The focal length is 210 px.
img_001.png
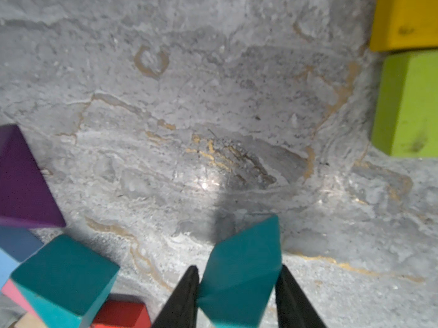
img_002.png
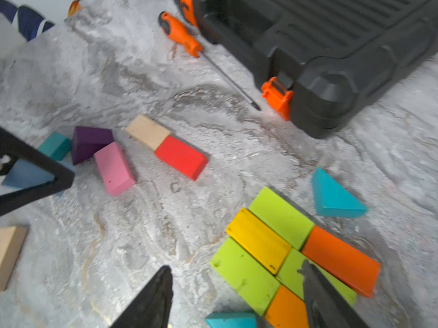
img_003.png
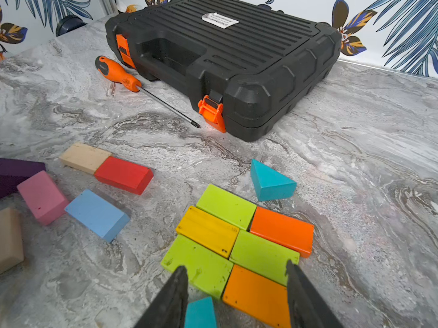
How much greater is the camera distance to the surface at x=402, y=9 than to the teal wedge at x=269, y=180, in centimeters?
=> approx. 15.7 centimeters
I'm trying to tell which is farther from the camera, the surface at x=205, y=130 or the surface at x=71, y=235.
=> the surface at x=205, y=130
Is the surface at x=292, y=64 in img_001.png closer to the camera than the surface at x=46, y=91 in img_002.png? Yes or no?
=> yes
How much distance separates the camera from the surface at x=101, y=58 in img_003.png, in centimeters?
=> approx. 39.4 centimeters
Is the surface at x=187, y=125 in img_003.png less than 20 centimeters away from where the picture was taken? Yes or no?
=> no
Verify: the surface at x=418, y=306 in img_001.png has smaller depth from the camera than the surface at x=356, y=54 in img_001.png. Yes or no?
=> no
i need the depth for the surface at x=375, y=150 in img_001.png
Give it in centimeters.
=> approx. 7.9 centimeters
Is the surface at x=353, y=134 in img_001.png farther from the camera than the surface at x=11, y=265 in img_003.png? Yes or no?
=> no
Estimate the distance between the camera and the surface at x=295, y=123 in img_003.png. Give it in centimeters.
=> approx. 32.2 centimeters
